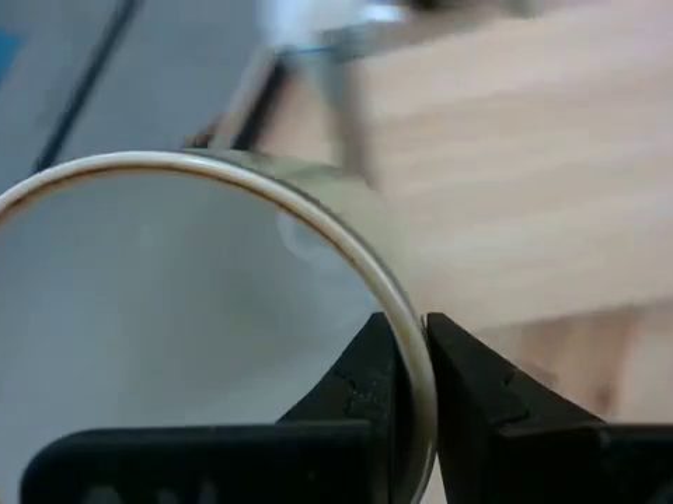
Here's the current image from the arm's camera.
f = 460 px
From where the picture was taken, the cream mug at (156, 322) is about 0.128 m away.
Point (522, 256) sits 0.258 m from the camera.
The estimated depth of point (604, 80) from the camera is 0.278 m.
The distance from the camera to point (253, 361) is 0.128 m.
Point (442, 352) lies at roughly 0.082 m from the camera.
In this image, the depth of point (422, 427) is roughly 0.081 m.
